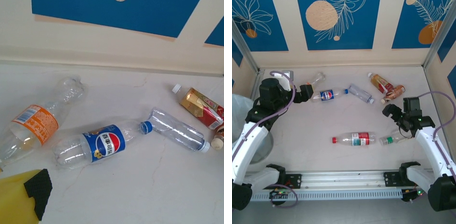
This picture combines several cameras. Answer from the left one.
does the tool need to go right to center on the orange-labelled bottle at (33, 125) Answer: no
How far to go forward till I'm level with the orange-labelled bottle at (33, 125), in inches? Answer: 8.5 inches
